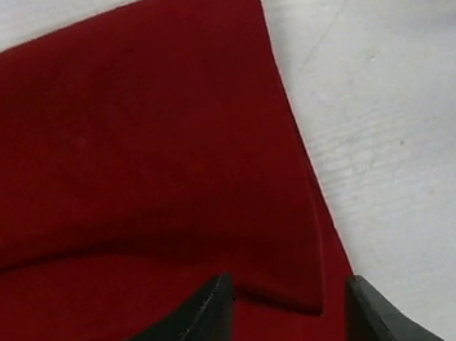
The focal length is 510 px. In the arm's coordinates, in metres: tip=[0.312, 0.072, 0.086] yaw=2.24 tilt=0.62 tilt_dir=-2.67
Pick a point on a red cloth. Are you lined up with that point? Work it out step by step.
Red cloth: pixel (58, 189)
Where the gripper would land if lowered straight down: (265, 221)
Offset right in the picture ≈ -0.083 m
Offset up in the picture ≈ 0.017 m
Picture right, in the arm's axes = (cos(yaw), sin(yaw)) = (cos(2.24), sin(2.24)) = (-0.620, 0.784)
Picture up, in the arm's axes = (-sin(yaw), cos(yaw)) = (-0.784, -0.620)
Move = offset right · picture right + offset up · picture up = -0.083 · (-0.620, 0.784) + 0.017 · (-0.784, -0.620) = (0.038, -0.076) m
Goal = tip + move = (0.312, 0.072) + (0.038, -0.076) = (0.350, -0.004) m
Length of the move = √(0.038² + (-0.076)²) = 0.085 m
Lined up (within 0.02 m)? 0.085 ≥ 0.02, so no
